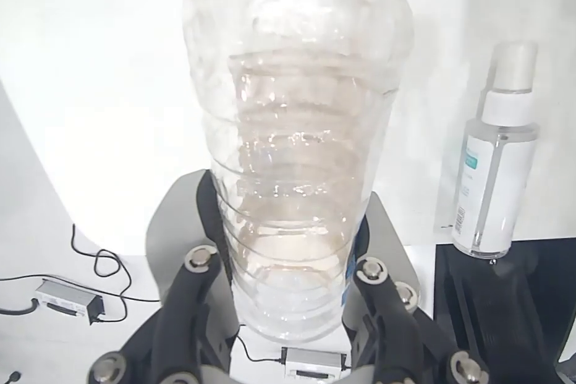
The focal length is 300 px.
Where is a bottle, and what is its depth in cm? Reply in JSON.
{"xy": [501, 138], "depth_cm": 17.3}
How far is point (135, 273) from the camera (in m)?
1.138
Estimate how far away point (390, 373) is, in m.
0.061
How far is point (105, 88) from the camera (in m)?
0.215
